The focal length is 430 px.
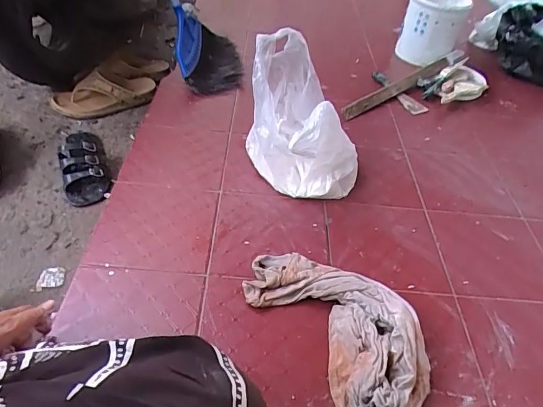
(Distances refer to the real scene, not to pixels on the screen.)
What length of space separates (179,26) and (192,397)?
0.81 metres

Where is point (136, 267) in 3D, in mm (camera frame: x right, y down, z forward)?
(-212, 101, 680)

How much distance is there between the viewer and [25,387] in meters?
0.38

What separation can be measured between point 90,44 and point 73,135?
0.837 feet

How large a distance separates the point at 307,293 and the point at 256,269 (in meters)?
0.09

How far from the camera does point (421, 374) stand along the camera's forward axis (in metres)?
0.57

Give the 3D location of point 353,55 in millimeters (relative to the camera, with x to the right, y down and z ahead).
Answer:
(228, -414, 1210)

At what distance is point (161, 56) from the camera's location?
3.785ft

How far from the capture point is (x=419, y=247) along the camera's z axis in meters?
0.77

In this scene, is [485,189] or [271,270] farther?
[485,189]

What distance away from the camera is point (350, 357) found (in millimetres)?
587

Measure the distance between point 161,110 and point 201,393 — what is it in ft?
2.41

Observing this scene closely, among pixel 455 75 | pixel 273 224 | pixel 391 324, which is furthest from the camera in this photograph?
pixel 455 75

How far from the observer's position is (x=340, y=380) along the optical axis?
0.58 m

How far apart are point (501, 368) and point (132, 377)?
1.682ft

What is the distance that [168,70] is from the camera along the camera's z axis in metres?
1.12

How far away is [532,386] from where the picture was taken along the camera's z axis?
0.60m

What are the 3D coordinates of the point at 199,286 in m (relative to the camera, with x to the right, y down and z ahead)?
(-0.112, 0.129, 0.668)

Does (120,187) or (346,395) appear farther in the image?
(120,187)

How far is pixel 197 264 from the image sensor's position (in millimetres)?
696

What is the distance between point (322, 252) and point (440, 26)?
36.90 inches

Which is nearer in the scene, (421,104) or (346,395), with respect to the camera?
(346,395)

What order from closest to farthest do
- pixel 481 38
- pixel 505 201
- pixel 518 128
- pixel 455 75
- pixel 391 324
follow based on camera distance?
pixel 391 324, pixel 505 201, pixel 518 128, pixel 455 75, pixel 481 38
